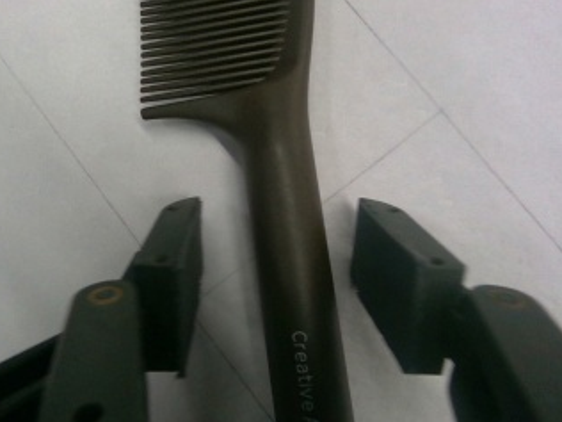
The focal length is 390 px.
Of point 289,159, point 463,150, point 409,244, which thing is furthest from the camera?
point 463,150

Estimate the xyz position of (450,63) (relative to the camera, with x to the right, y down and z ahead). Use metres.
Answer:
(0.050, -0.044, 0.119)

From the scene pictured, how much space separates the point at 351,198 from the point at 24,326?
0.101 metres

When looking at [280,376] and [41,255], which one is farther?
[41,255]

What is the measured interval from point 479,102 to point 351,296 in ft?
0.223

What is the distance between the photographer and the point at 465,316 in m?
0.069

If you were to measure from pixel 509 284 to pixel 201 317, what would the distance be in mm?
87

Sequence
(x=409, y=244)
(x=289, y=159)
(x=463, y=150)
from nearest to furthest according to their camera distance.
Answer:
(x=409, y=244) → (x=289, y=159) → (x=463, y=150)

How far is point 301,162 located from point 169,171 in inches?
1.53

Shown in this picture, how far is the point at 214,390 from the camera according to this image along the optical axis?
0.346 ft

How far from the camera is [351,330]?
110 mm

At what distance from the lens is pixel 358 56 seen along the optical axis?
0.117m

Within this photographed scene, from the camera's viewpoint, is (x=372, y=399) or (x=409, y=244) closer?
(x=409, y=244)

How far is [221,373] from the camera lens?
10.6cm

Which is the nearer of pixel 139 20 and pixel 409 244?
pixel 409 244

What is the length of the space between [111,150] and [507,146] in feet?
0.378

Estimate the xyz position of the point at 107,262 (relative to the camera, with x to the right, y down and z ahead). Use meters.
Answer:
(-0.050, 0.015, 0.106)

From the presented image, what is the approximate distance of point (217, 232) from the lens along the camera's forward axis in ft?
0.358

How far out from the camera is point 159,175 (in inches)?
4.30

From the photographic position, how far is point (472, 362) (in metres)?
0.065

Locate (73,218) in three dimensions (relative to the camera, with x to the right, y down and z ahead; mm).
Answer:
(-60, 2, 106)

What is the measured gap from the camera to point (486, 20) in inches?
4.76

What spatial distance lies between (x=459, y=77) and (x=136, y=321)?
0.366ft
